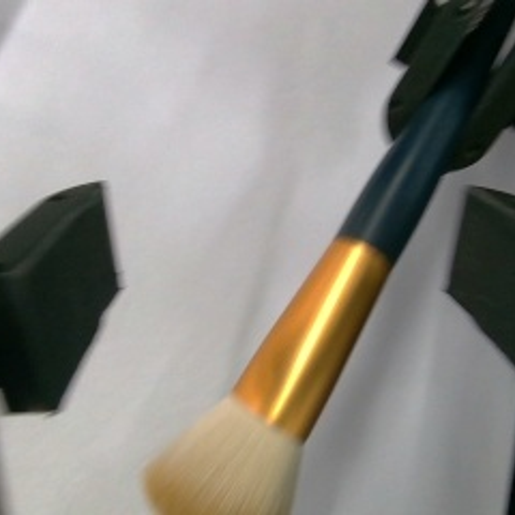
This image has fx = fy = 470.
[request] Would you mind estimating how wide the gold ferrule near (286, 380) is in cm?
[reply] 1.8
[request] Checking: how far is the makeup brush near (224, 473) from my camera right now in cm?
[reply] 9.6
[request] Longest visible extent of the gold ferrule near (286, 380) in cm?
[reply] 4.7
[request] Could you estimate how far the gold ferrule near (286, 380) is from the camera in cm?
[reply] 10.4
